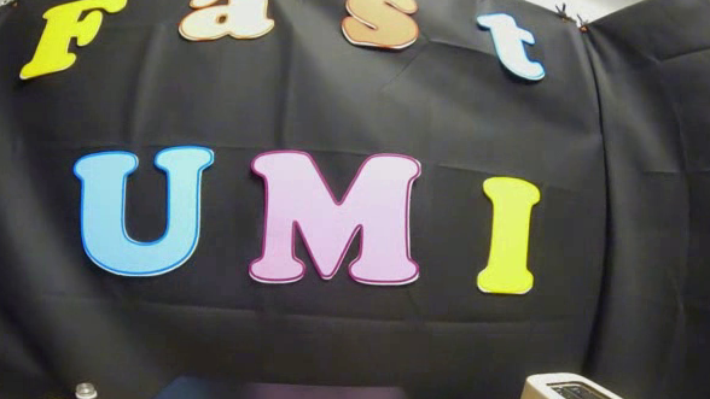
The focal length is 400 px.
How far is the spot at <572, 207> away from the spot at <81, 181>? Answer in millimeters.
1227 millimeters.

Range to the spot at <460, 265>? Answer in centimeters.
87.5 centimeters.

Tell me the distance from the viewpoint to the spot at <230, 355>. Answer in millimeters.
739 millimeters.

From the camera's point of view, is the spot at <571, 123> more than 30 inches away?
Yes.

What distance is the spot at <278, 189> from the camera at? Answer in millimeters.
840 millimeters.

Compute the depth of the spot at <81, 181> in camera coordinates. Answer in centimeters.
75.0 centimeters.

